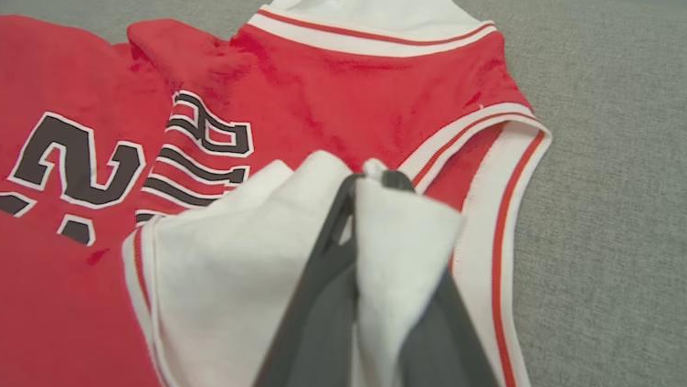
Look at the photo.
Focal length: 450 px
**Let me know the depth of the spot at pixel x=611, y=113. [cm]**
20.8 cm

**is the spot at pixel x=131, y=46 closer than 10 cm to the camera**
no

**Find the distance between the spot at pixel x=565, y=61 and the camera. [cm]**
23.3 cm

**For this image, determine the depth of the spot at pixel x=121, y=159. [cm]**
24.0 cm

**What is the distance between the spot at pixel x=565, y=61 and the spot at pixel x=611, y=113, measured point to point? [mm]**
42 mm

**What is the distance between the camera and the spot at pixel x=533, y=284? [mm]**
169 mm

